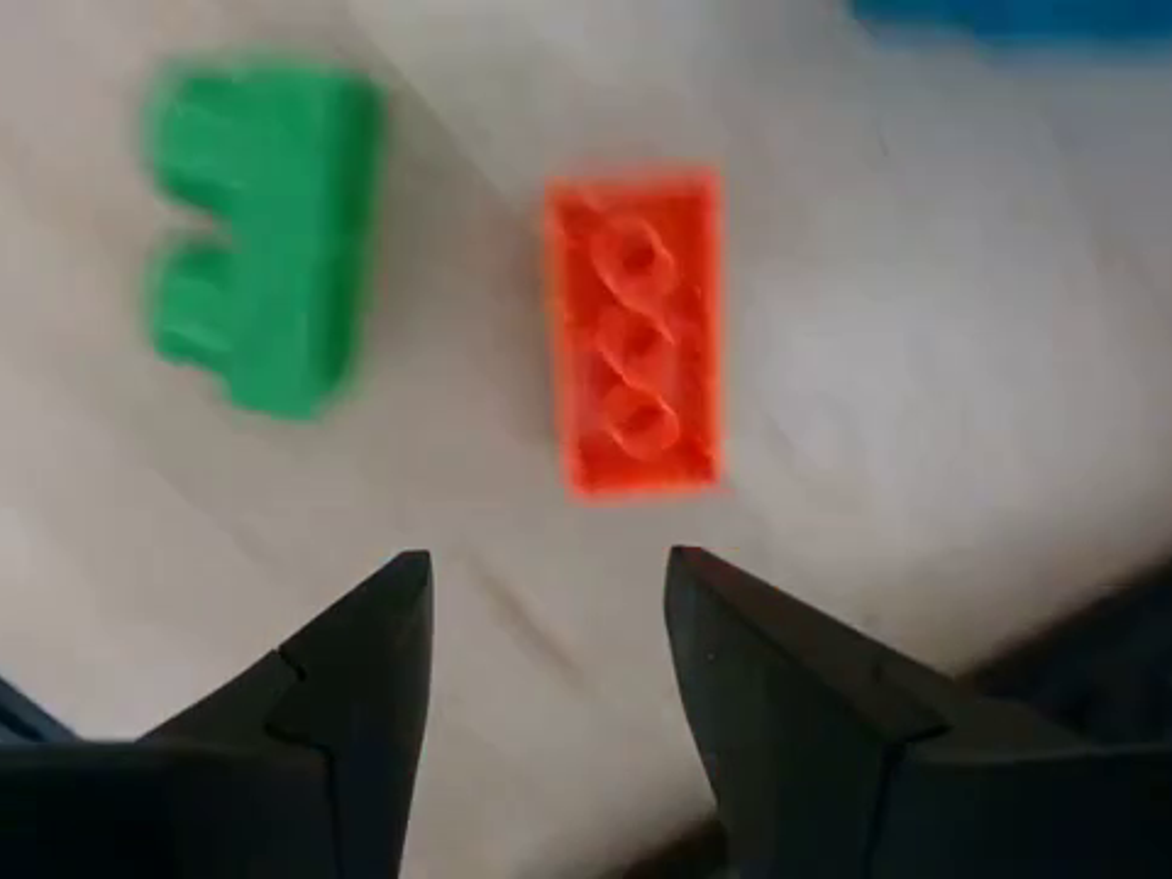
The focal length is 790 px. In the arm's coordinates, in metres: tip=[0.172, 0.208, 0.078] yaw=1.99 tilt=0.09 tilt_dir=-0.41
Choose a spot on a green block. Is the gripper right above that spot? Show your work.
Green block: pixel (264, 233)
Where the gripper would land: (539, 382)
Gap right in the picture ≈ -0.051 m
Gap up in the picture ≈ 0.039 m
Picture right, in the arm's axes = (cos(yaw), sin(yaw)) = (cos(1.99), sin(1.99)) = (-0.407, 0.913)
Picture up, in the arm's axes = (-sin(yaw), cos(yaw)) = (-0.913, -0.407)
Move = gap right × picture right + gap up × picture up = -0.051 × (-0.407, 0.913) + 0.039 × (-0.913, -0.407) = (-0.015, -0.062) m
New position = tip + move = (0.172, 0.208) + (-0.015, -0.062) = (0.157, 0.146) m
Length of the move = √((-0.015)² + (-0.062)²) = 0.064 m
Lined up (within 0.02 m)? 0.064 ≥ 0.02, so no
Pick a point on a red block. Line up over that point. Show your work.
Red block: pixel (636, 330)
Where the gripper would land: (539, 382)
Gap right in the picture ≈ 0.018 m
Gap up in the picture ≈ 0.018 m
Picture right, in the arm's axes = (cos(yaw), sin(yaw)) = (cos(1.99), sin(1.99)) = (-0.407, 0.913)
Picture up, in the arm's axes = (-sin(yaw), cos(yaw)) = (-0.913, -0.407)
Move = gap right × picture right + gap up × picture up = 0.018 × (-0.407, 0.913) + 0.018 × (-0.913, -0.407) = (-0.024, 0.009) m
New position = tip + move = (0.172, 0.208) + (-0.024, 0.009) = (0.148, 0.217) m
Length of the move = √((-0.024)² + 0.009²) = 0.026 m
Already lined up (within 0.02 m)? 0.026 ≥ 0.02, so no
